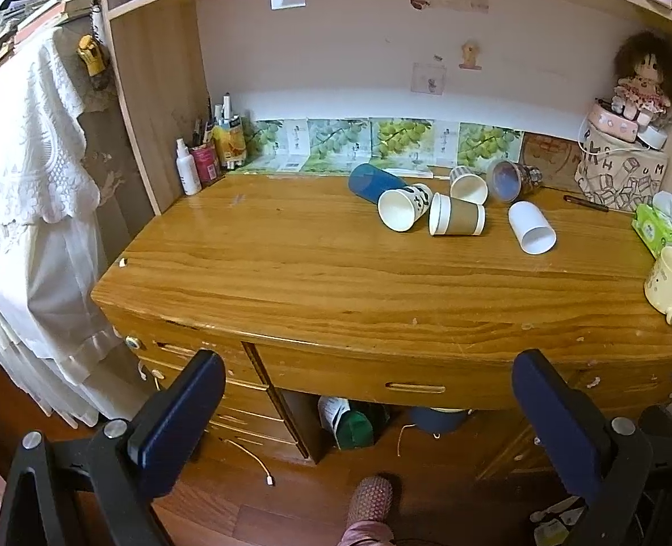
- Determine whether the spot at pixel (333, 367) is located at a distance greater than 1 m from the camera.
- no
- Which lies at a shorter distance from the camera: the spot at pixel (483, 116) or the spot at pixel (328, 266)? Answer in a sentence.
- Between the spot at pixel (483, 116) and the spot at pixel (328, 266), the one more in the foreground is the spot at pixel (328, 266).
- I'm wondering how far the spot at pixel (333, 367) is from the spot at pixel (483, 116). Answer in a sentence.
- The distance of the spot at pixel (483, 116) from the spot at pixel (333, 367) is about 0.621 m.
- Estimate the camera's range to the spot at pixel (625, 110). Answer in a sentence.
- In camera coordinates, the spot at pixel (625, 110) has a depth of 0.486 m.
